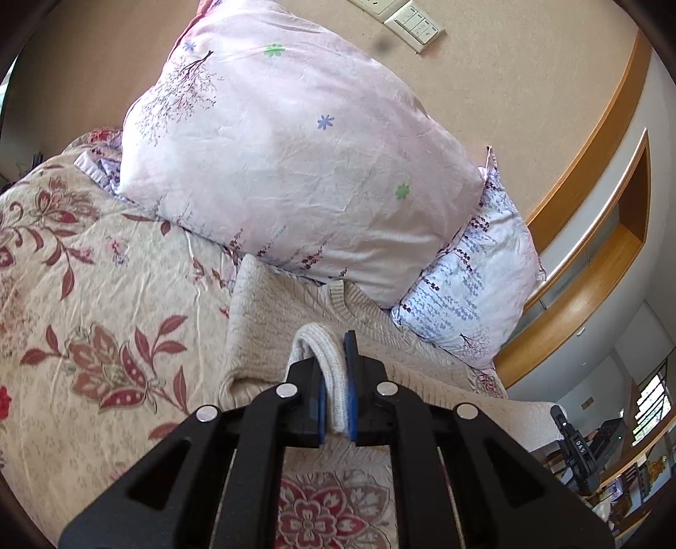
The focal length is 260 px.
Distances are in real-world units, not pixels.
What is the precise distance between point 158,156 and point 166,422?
274 millimetres

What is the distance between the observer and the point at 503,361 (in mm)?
1545

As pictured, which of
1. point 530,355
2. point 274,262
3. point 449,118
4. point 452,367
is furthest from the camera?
point 530,355

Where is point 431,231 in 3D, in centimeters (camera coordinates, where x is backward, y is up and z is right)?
(-40.6, 7.3, 15.6)

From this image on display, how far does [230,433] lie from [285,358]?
7.39 inches

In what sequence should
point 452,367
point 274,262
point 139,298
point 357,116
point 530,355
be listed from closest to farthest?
point 139,298 < point 357,116 < point 274,262 < point 452,367 < point 530,355

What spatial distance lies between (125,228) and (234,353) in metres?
0.20

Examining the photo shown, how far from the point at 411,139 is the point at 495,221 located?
0.31 metres

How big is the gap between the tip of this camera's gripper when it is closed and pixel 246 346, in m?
0.13

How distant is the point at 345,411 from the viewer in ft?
0.26

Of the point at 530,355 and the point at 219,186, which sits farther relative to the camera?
the point at 530,355

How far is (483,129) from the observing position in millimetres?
410

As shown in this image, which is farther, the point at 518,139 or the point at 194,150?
the point at 518,139

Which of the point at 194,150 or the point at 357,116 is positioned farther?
the point at 357,116

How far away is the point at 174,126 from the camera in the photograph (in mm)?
216

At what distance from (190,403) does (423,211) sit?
371mm

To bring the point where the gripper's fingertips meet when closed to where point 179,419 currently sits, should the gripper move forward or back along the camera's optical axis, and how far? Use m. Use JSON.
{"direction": "forward", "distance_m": 0.020}

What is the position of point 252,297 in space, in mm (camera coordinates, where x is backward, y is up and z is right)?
(-269, -23, -91)

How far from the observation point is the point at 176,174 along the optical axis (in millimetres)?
238

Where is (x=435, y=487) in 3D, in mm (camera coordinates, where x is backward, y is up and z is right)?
(-40, -46, 22)

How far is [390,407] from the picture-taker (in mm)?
70

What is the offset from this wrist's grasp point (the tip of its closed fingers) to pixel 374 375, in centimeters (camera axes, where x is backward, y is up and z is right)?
(4.3, -0.1, 1.4)

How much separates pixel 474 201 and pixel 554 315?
5.355 ft

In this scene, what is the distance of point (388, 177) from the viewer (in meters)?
0.30

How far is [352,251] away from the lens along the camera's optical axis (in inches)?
13.93

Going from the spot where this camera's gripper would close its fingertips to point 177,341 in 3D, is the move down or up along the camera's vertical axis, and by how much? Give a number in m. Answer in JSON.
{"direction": "down", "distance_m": 0.024}

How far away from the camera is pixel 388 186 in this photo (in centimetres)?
31.1
